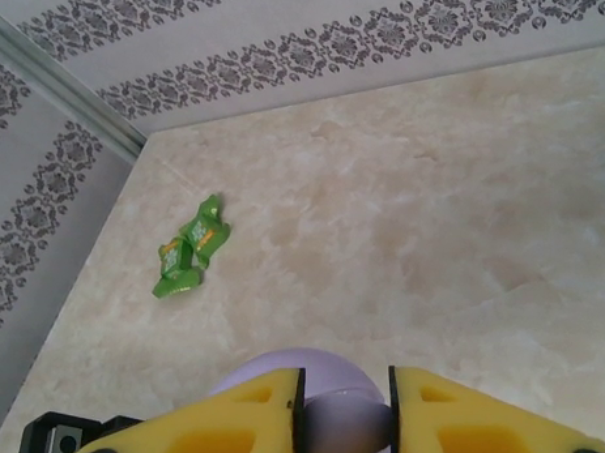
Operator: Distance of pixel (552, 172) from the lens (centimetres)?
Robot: 43.8 centimeters.
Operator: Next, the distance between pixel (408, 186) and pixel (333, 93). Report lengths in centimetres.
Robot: 20.1 centimeters.
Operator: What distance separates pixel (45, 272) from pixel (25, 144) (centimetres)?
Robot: 18.8 centimeters.
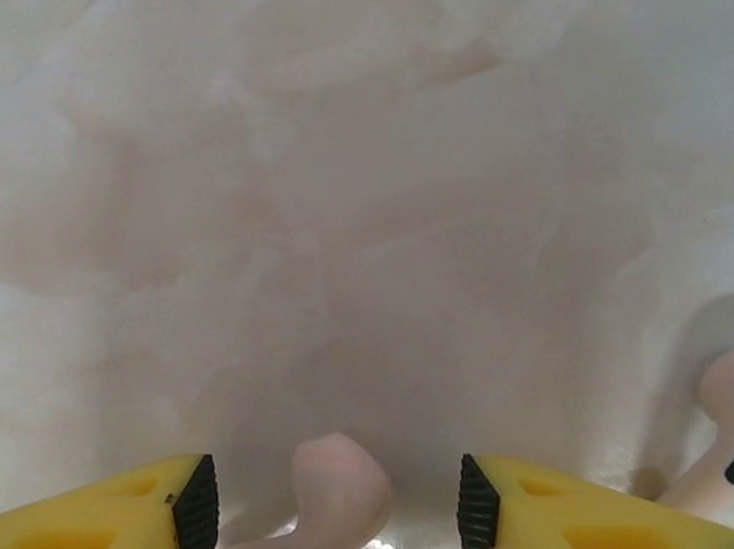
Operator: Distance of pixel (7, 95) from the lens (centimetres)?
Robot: 9.2 centimeters.
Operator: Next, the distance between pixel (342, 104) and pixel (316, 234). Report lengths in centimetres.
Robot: 1.9 centimeters.
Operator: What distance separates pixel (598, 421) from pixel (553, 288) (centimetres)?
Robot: 2.2 centimeters.
